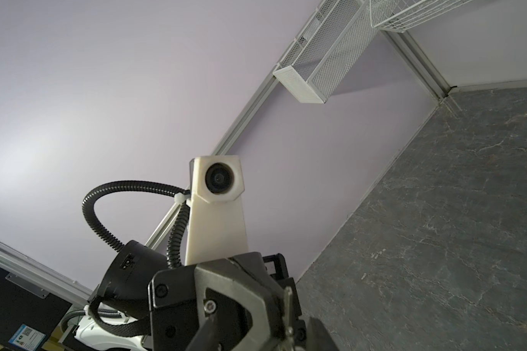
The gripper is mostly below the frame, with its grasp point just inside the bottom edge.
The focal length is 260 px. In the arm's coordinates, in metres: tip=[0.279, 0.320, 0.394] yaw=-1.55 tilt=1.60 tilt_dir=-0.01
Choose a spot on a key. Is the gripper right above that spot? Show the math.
Key: at (287, 310)
Where the gripper would land: below the image
Offset right in the image ≈ 0.004 m
Offset up in the image ≈ 0.013 m
Image right, in the arm's axes = (cos(yaw), sin(yaw)) = (cos(-1.55), sin(-1.55)) = (0.021, -1.000)
Image up, in the arm's axes = (-sin(yaw), cos(yaw)) = (1.000, 0.021)
Move = offset right · image right + offset up · image up = 0.004 · (0.021, -1.000) + 0.013 · (1.000, 0.021) = (0.013, -0.004) m
New position = tip + move = (0.279, 0.320) + (0.013, -0.004) = (0.292, 0.316) m
Length of the move = √(0.013² + (-0.004)²) = 0.014 m
Lined up (within 0.02 m)? 0.014 < 0.02, so yes
